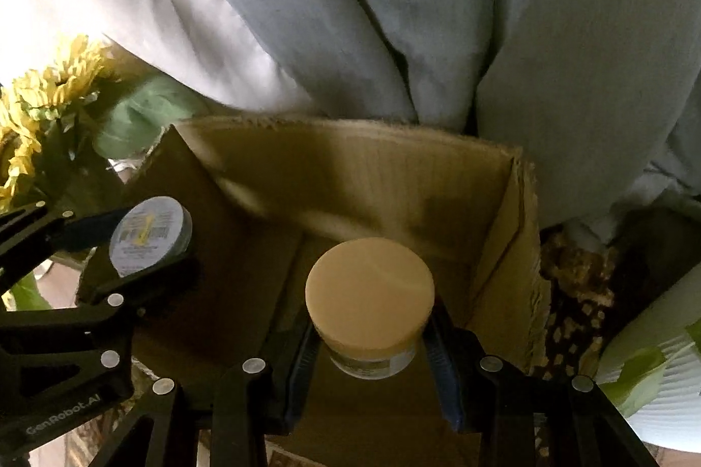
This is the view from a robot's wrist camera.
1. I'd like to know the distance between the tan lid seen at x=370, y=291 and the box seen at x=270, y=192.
About 16.4 cm.
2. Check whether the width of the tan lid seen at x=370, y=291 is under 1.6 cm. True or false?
False.
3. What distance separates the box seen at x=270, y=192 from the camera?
About 23.1 cm.
